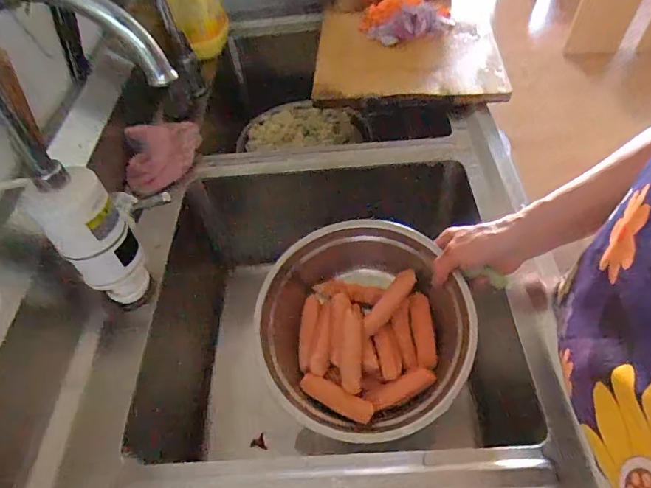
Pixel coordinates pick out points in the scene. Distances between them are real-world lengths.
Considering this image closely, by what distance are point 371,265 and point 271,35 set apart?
781 millimetres

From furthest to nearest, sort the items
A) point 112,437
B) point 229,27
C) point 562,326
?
point 229,27 → point 112,437 → point 562,326

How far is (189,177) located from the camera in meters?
0.701

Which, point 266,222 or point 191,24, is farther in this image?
point 191,24

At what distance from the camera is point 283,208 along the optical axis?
2.301ft

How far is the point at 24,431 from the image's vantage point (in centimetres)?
55.0

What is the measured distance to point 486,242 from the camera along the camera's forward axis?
0.476 m

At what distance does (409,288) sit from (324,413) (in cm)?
17.6

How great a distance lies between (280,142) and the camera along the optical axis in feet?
3.320

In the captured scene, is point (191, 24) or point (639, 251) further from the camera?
point (191, 24)

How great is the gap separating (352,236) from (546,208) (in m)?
0.220

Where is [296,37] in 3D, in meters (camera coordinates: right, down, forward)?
(-0.073, -0.515, 1.111)

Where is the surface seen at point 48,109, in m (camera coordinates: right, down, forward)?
(-0.392, -0.191, 0.632)

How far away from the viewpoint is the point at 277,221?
2.352ft

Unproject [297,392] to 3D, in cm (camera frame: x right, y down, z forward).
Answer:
(-3.2, 17.0, 51.1)

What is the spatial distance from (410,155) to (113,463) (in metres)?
0.609

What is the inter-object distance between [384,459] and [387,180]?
1.314 ft

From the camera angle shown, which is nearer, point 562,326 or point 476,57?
point 562,326

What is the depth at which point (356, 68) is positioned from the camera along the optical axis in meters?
0.896

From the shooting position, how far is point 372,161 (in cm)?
68.3

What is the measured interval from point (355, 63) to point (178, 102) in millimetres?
348

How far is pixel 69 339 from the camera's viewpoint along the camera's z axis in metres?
0.573

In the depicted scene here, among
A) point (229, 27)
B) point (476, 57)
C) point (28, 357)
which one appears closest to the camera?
point (28, 357)
